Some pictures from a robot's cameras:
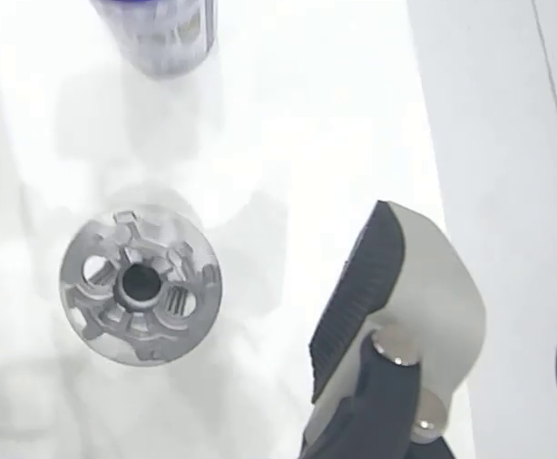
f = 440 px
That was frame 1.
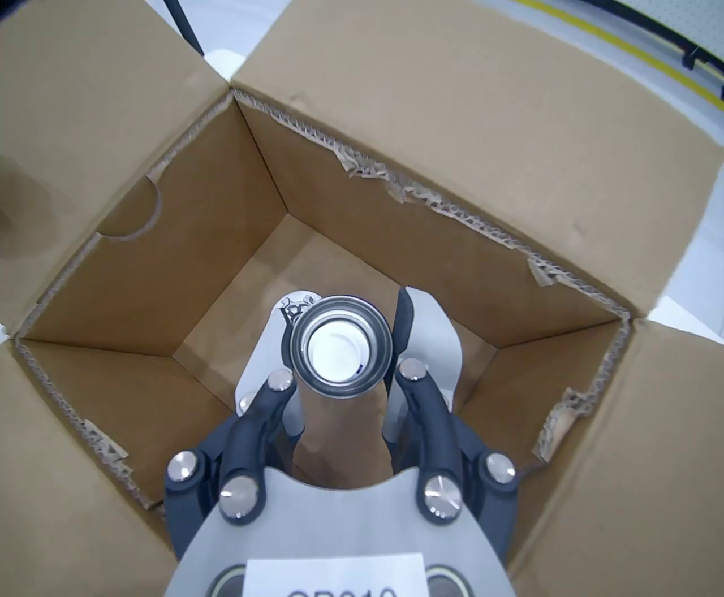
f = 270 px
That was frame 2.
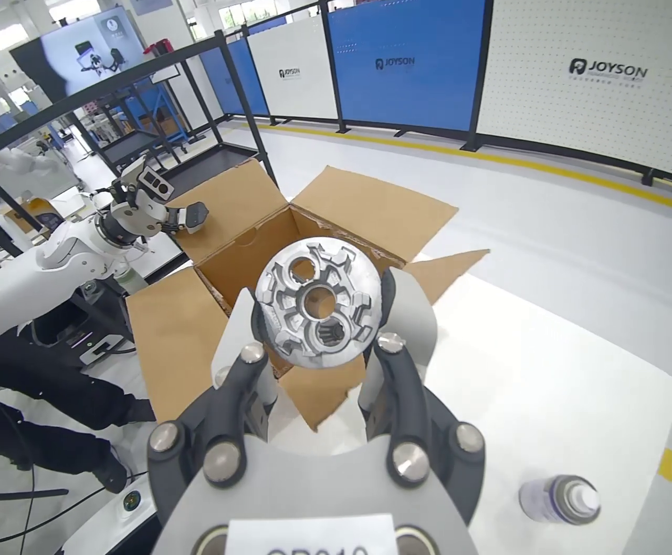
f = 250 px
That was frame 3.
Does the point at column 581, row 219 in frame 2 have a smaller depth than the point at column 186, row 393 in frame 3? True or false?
true
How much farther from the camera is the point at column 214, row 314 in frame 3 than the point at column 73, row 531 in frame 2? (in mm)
240
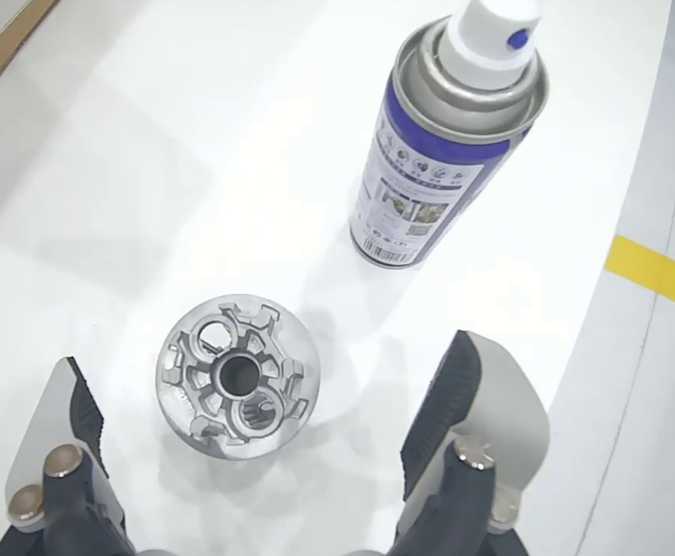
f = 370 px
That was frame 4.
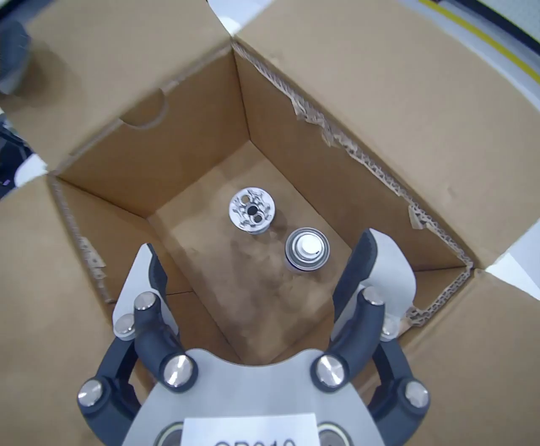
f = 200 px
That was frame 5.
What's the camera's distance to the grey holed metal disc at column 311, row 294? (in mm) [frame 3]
110
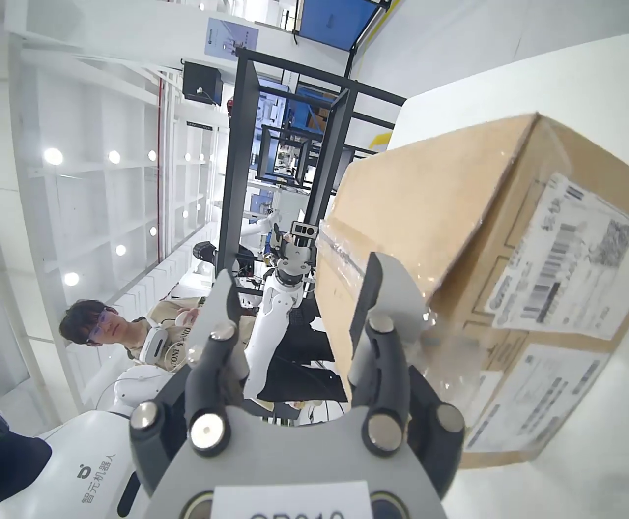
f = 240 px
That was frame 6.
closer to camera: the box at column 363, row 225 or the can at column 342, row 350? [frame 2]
can
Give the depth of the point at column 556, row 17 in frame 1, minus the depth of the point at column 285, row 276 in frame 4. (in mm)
662
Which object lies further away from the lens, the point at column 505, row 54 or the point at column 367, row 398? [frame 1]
point at column 505, row 54
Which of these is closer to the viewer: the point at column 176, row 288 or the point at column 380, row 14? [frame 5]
point at column 380, row 14
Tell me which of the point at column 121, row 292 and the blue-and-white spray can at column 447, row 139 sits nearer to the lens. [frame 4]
blue-and-white spray can at column 447, row 139
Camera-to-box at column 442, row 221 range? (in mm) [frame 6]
135
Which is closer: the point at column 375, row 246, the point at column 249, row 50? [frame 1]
point at column 375, row 246
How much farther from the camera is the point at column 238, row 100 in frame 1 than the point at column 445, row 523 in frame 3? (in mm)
147
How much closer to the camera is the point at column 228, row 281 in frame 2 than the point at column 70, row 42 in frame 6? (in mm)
2398
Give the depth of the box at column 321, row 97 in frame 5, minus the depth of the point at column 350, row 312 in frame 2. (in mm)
68
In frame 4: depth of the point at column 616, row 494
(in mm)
750
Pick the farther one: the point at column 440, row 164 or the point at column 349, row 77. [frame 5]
point at column 349, row 77
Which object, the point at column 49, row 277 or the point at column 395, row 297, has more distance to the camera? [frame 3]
point at column 49, row 277
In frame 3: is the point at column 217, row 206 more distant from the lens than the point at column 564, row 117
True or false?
false
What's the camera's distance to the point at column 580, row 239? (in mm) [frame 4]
207
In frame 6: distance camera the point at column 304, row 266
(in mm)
514
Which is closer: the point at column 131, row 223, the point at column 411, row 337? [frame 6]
point at column 411, row 337
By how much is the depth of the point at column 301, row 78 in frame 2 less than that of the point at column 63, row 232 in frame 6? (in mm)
3179
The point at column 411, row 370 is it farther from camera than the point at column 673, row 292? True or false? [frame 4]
false
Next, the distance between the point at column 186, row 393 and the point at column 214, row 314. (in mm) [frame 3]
114
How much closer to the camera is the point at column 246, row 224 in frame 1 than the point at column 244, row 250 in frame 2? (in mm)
102
